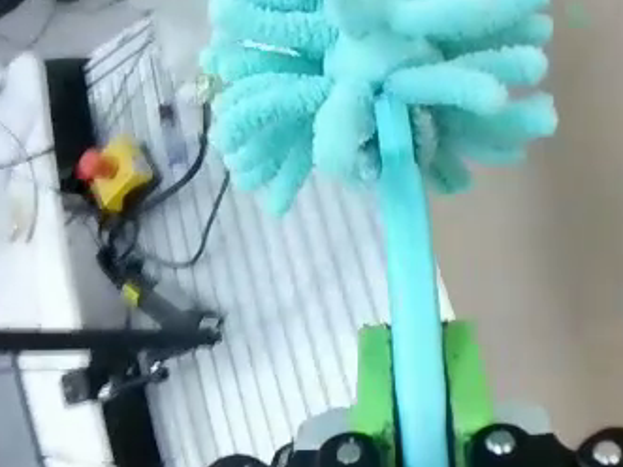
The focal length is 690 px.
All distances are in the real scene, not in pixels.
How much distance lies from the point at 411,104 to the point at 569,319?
39.0 cm

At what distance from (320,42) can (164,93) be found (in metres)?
0.821

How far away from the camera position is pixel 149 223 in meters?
0.928

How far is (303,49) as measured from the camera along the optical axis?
0.151 metres

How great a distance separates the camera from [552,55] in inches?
19.85

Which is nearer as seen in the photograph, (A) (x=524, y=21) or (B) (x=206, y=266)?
(A) (x=524, y=21)

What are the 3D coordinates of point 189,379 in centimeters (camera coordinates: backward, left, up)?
(-87.5, 16.0, -19.2)

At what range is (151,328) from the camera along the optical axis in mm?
917

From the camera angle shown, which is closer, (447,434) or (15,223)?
(447,434)

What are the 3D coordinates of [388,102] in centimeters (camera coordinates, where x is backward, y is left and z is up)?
(-14.3, -1.6, 2.8)

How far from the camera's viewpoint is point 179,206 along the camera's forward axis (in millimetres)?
901

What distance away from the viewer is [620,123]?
470 millimetres

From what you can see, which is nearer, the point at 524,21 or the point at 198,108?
the point at 524,21

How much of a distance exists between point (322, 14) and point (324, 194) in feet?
2.059

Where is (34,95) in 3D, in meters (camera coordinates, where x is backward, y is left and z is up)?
(-0.940, 0.409, 0.198)

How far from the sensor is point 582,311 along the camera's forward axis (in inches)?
18.80

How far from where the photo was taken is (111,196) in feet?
2.999

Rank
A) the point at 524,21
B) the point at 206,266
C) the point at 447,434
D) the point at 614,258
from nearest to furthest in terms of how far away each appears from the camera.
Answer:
the point at 447,434 < the point at 524,21 < the point at 614,258 < the point at 206,266

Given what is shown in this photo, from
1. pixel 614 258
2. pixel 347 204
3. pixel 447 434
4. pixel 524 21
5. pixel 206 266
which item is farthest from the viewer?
pixel 206 266

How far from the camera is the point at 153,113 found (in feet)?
3.077

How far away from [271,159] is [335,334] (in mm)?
601

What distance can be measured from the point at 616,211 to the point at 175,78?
0.636 metres

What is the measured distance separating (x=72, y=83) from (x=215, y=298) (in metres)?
0.430
